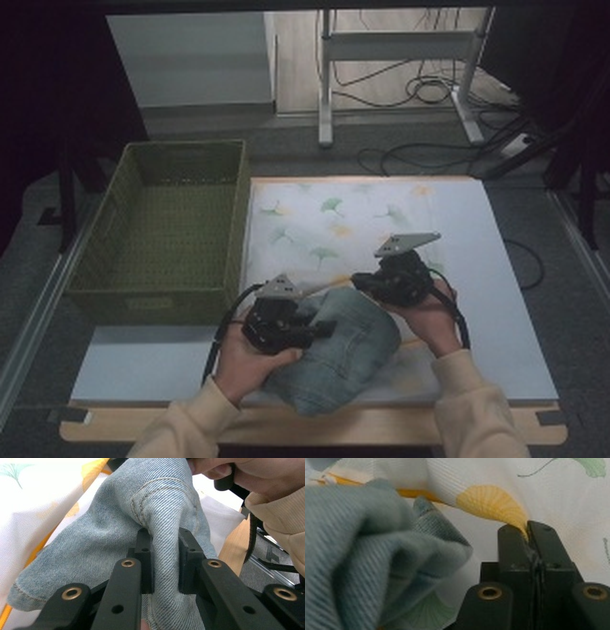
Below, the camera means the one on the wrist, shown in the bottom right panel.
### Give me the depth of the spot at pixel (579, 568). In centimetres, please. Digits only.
19.6

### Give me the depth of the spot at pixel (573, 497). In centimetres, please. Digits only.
22.6

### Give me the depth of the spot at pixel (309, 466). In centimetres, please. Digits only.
31.1

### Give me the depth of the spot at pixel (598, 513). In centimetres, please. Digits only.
21.4

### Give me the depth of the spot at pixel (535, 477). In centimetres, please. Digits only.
24.4

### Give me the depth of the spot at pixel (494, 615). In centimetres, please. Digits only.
6.3

